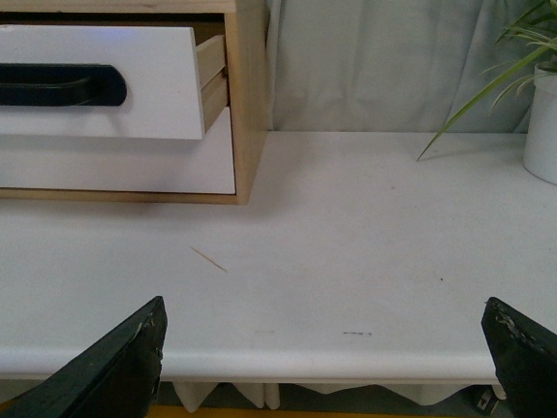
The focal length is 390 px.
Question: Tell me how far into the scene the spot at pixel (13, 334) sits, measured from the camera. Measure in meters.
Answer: 0.284

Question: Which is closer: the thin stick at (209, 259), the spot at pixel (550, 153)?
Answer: thin stick at (209, 259)

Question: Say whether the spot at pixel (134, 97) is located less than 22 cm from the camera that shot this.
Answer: nope

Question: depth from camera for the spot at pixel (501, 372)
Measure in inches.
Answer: 3.5

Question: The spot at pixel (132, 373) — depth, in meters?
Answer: 0.083

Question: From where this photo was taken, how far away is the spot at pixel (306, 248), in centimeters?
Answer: 37.1

